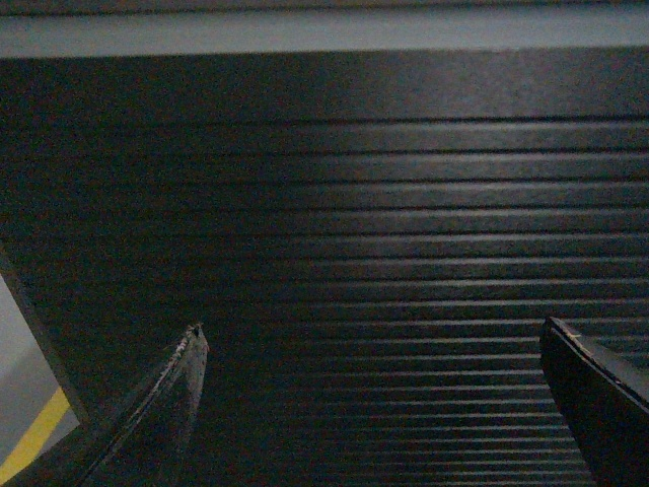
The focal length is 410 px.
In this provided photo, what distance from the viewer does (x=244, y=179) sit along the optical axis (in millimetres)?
291

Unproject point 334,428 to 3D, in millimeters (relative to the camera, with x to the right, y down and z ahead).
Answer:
(0, 185, 429)

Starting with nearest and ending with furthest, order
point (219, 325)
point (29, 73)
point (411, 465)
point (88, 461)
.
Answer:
1. point (88, 461)
2. point (29, 73)
3. point (219, 325)
4. point (411, 465)

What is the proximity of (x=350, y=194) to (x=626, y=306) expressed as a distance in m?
0.260

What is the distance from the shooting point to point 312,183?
0.295 meters

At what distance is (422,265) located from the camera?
334mm

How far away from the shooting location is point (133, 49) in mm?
248

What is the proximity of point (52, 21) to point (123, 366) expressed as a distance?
11.05 inches

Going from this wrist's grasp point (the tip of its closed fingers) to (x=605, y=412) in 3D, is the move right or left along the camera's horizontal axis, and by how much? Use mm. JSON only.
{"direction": "right", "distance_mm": 43}

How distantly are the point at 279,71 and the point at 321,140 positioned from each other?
5.1 centimetres

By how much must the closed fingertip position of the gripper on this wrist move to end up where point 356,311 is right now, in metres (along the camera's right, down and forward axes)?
(0.010, 0.028, 0.254)

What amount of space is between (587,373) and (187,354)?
0.083 meters

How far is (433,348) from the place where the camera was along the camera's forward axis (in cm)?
37.4

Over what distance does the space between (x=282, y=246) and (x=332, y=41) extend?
0.490ft

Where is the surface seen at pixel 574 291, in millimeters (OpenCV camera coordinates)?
(201, 32, 341)

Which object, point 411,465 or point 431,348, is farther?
point 411,465

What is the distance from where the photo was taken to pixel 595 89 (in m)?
0.263

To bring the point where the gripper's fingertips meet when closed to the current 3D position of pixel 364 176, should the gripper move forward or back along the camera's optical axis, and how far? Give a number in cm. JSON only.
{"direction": "forward", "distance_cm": 19.4}

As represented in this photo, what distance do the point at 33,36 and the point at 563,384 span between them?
0.326 metres

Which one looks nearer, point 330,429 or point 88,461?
point 88,461

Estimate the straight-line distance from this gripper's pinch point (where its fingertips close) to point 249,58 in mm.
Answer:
213

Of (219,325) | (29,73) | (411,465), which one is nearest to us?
(29,73)

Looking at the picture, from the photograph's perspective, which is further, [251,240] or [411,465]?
[411,465]

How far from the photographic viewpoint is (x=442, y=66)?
25.4 cm

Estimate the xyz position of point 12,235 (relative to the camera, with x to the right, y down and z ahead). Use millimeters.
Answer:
(-249, -13, 315)

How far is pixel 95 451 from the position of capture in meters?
0.064

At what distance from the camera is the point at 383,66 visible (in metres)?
0.252
